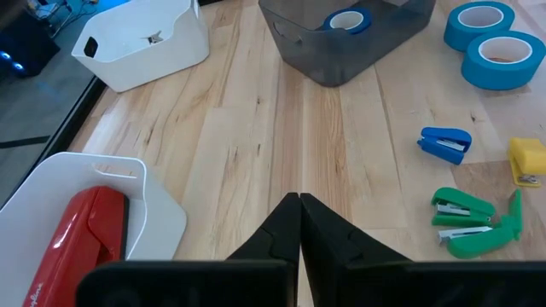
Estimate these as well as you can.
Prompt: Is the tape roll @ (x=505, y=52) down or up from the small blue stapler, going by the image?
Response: Up

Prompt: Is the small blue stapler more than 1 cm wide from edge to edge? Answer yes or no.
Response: Yes

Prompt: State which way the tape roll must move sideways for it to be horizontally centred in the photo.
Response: Left

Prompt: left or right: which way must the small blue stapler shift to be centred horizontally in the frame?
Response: Left

